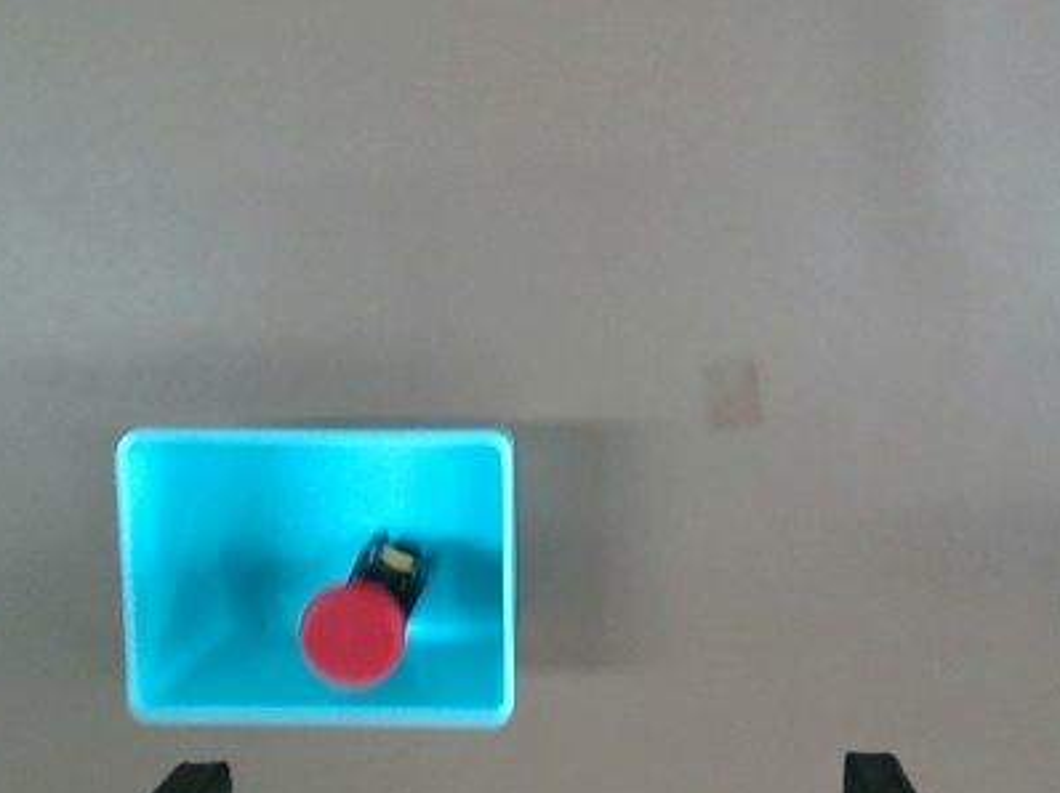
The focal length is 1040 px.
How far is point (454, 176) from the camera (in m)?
0.431
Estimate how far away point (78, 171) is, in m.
0.433
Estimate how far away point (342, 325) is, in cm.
43.8
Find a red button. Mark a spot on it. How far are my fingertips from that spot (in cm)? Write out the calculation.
Where the fingertips would meet: at (545, 782), depth ≈ 16.4 cm
Red button: at (350, 626), depth ≈ 36.7 cm
Forward = object depth - fingertip depth = 36.7 - 16.4 = 20.3 cm
Right of the fingertips ≈ -8.2 cm
Down from the fingertips ≈ 2.1 cm
Distance = √(forward² + right² + down²) = √(20.3² + (-8.2)² + 2.1²) = 22.0 cm
